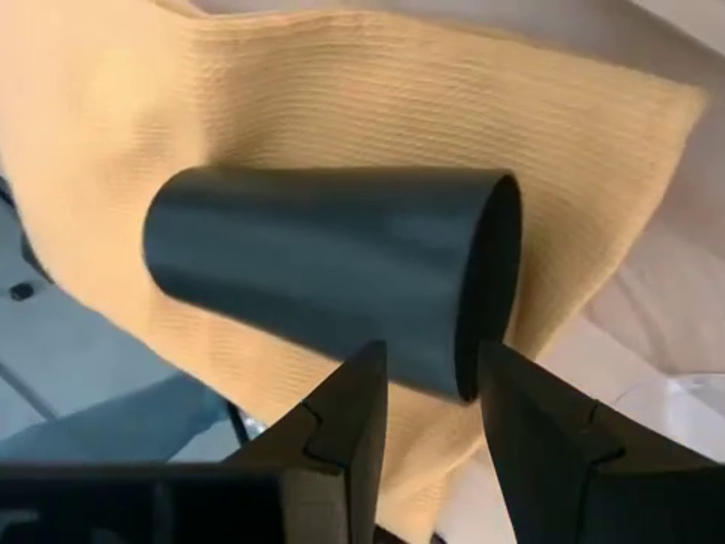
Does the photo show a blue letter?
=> no
